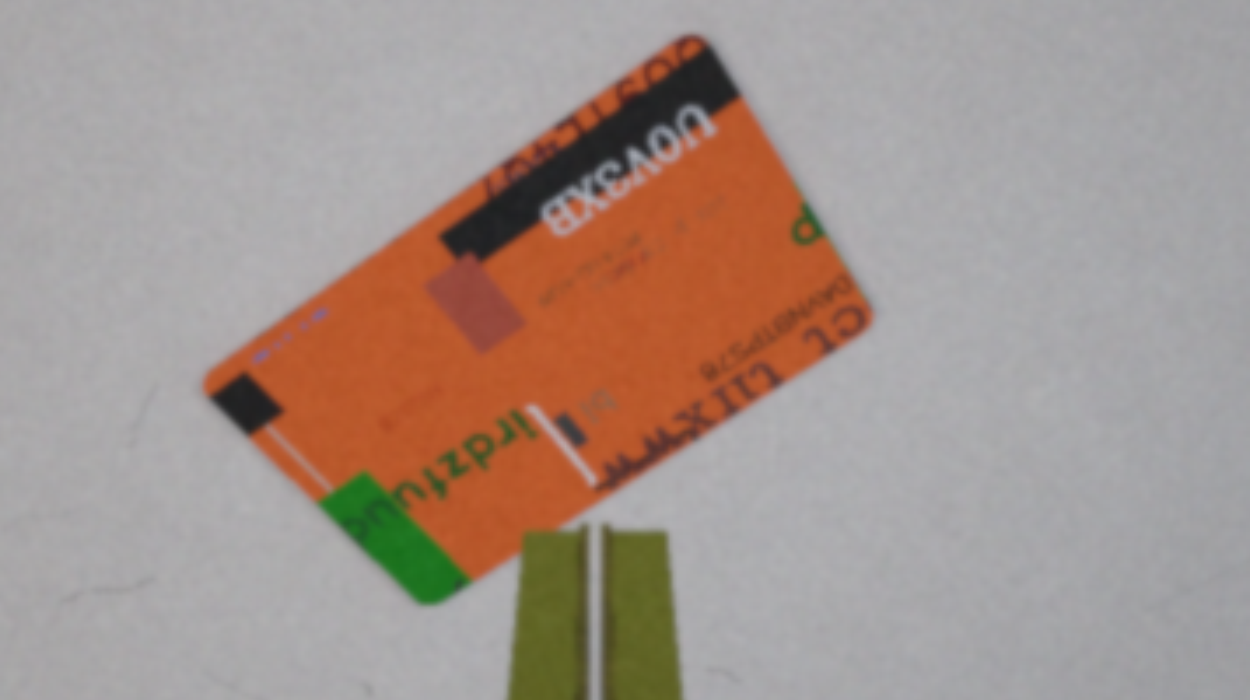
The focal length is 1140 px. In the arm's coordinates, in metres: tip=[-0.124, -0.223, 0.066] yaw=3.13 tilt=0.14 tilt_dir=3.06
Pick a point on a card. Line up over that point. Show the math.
Card: pixel (551, 330)
Spot straight below the gripper: (533, 320)
Error right in the picture ≈ 0.002 m
Error up in the picture ≈ -0.002 m
Picture right, in the arm's axes = (cos(yaw), sin(yaw)) = (cos(3.13), sin(3.13)) = (-1.000, 0.012)
Picture up, in the arm's axes = (-sin(yaw), cos(yaw)) = (-0.012, -1.000)
Move = error right × picture right + error up × picture up = 0.002 × (-1.000, 0.012) + (-0.002) × (-0.012, -1.000) = (-0.002, 0.002) m
Target = tip + move = (-0.124, -0.223) + (-0.002, 0.002) = (-0.126, -0.221) m
Length of the move = √((-0.002)² + 0.002²) = 0.003 m
Lined up already (within 0.02 m)? 0.003 < 0.02, so yes
